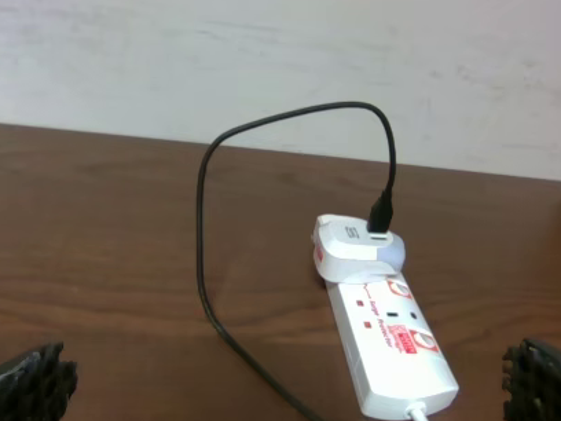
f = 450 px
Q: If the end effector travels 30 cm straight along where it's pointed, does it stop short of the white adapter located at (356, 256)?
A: no
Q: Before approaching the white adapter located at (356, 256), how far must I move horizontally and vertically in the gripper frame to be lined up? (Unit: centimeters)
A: right 6.1 cm, down 10.1 cm
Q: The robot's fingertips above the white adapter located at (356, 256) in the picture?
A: no
